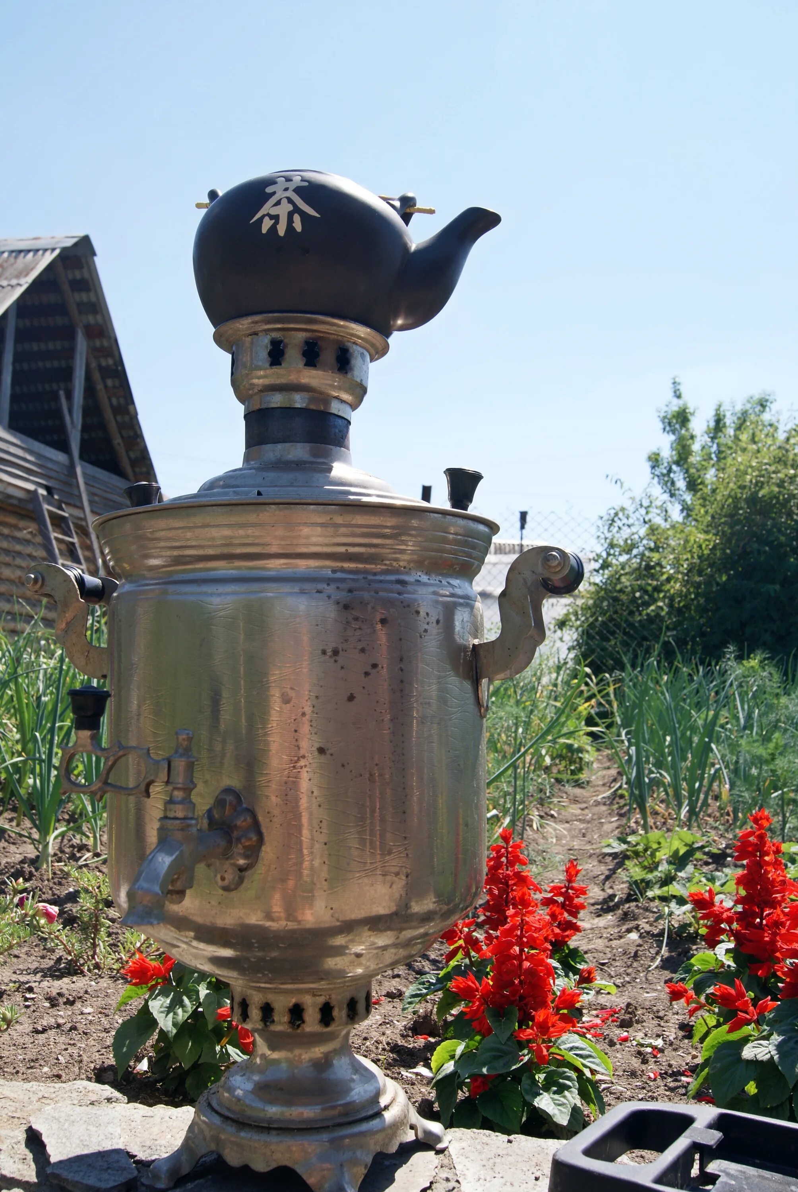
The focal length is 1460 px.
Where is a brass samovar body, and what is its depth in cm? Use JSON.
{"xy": [305, 724], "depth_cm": 79.1}
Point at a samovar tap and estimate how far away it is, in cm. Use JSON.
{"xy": [177, 823], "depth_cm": 75.6}
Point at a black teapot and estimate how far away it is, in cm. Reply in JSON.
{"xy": [326, 253], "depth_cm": 86.1}
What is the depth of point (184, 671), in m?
0.812
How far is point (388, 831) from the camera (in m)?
0.804
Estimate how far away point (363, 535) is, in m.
0.809
